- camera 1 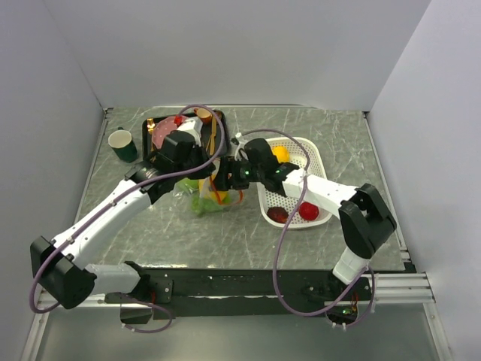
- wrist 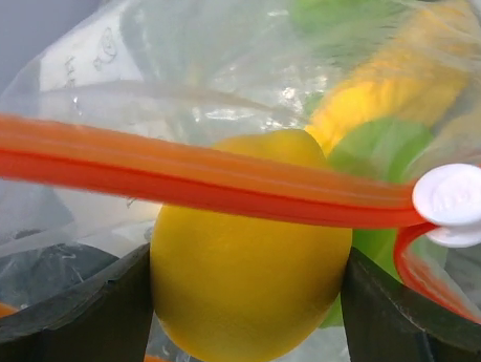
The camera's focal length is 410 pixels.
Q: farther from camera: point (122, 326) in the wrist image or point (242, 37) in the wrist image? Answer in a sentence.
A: Comparing point (242, 37) in the wrist image and point (122, 326) in the wrist image, the more distant object is point (242, 37) in the wrist image.
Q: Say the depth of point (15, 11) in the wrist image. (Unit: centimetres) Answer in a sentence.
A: Relative to the camera, point (15, 11) in the wrist image sits at a depth of 53.0cm.
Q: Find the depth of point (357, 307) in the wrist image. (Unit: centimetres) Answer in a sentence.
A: The camera is separated from point (357, 307) in the wrist image by 11.3cm.
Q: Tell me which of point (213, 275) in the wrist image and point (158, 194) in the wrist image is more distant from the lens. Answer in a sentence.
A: Out of point (213, 275) in the wrist image and point (158, 194) in the wrist image, the one further from the camera is point (213, 275) in the wrist image.
